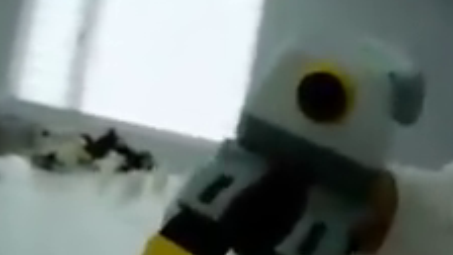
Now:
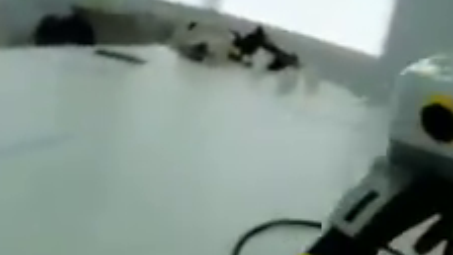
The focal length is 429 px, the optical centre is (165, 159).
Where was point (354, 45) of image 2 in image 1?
[208, 135]
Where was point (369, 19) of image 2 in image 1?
[223, 108]
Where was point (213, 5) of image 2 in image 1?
[74, 104]
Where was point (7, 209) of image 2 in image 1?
out of view
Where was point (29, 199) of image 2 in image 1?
out of view
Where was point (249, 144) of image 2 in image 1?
out of view
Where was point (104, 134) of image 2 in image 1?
out of view
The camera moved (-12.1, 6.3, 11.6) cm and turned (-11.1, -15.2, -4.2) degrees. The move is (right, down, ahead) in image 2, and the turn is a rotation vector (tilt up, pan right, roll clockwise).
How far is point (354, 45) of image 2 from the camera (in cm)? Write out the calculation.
In image 1: (208, 135)
Lens distortion: too large to triangulate
Estimated depth ≈ 218.2 cm
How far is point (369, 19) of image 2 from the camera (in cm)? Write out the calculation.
In image 1: (223, 108)
Lens distortion: too large to triangulate
Estimated depth ≈ 210.0 cm
